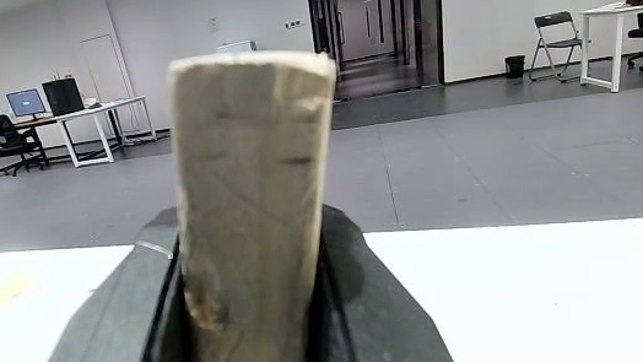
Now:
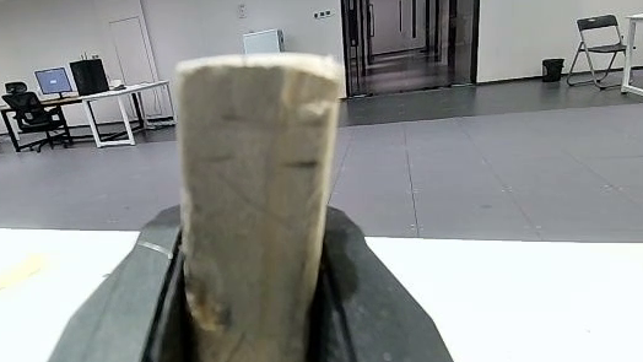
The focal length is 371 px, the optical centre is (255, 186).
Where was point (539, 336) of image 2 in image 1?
[512, 312]
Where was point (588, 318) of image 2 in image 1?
[556, 292]
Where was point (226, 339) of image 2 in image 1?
moved
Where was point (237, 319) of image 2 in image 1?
moved
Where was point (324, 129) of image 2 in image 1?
moved
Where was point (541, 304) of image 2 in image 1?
[512, 283]
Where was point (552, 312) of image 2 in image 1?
[523, 289]
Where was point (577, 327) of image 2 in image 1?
[546, 300]
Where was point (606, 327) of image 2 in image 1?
[573, 298]
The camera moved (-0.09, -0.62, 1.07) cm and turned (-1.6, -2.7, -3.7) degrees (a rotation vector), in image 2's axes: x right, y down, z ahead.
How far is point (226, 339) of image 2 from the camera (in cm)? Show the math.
Same point in image 1: it moved, so can't triangulate
Depth ≈ 6.6 cm
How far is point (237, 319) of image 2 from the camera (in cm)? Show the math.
Same point in image 1: it moved, so can't triangulate
Depth ≈ 6.5 cm
